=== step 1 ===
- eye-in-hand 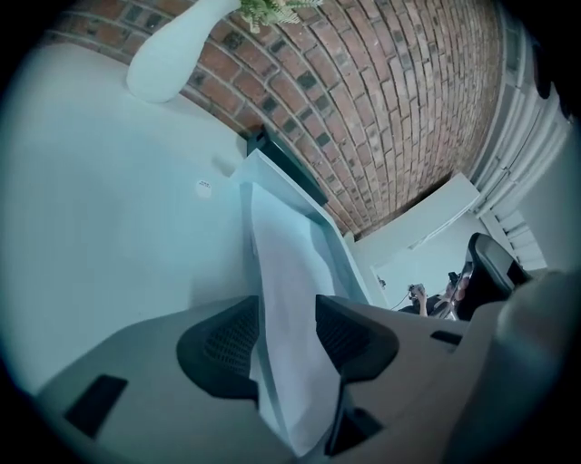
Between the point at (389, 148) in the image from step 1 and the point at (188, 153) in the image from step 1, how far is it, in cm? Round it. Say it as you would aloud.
Seventy-two centimetres
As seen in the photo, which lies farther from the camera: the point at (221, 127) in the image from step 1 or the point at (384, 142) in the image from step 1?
The point at (384, 142) in the image from step 1
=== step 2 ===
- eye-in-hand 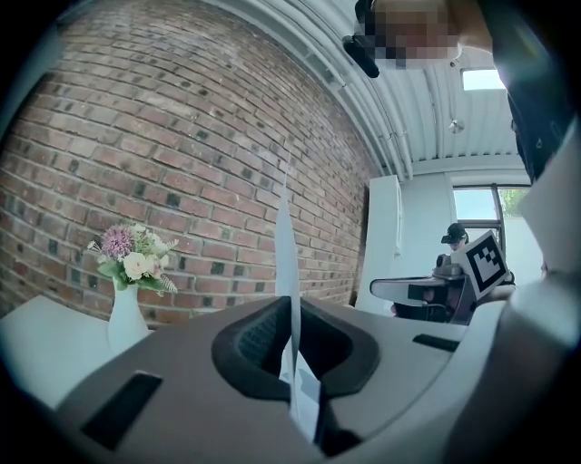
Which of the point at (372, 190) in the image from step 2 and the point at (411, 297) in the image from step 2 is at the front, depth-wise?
The point at (411, 297) in the image from step 2
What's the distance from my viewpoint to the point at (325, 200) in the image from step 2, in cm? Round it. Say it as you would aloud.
Eighty-three centimetres
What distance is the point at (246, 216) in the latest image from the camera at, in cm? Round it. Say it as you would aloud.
Fifty centimetres
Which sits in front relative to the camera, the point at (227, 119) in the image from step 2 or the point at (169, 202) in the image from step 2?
The point at (169, 202) in the image from step 2
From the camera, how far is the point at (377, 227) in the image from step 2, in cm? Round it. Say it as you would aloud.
One hundred eleven centimetres
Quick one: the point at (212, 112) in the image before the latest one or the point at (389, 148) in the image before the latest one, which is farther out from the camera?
The point at (389, 148) in the image before the latest one
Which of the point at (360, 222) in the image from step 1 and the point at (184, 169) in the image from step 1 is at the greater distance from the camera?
The point at (360, 222) in the image from step 1
